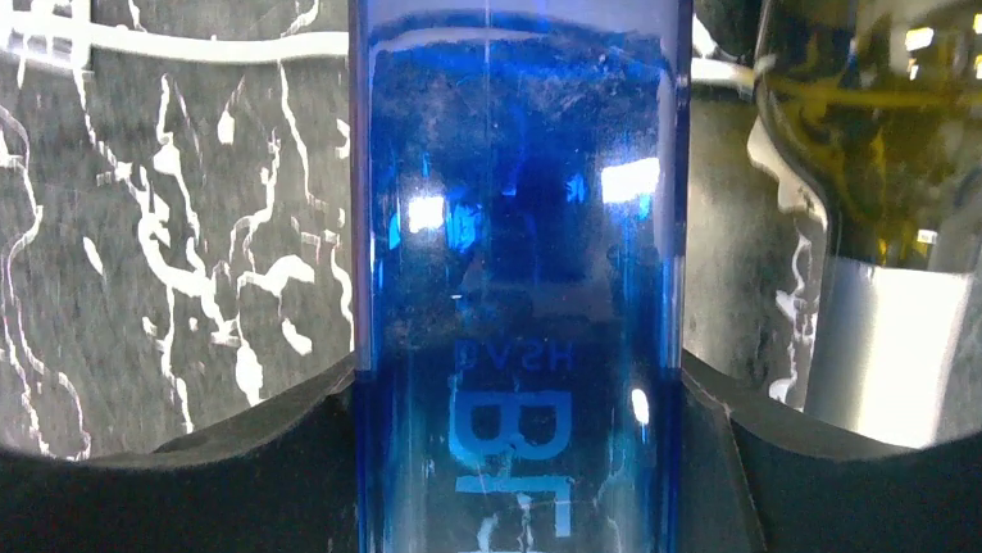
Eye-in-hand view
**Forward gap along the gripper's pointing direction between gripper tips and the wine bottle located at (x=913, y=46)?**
Close to 1.8 cm.

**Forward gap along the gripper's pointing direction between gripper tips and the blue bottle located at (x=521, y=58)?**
Close to 0.8 cm.

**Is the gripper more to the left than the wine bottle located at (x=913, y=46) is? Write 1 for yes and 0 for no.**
1

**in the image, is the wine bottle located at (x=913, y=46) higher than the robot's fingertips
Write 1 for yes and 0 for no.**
1.

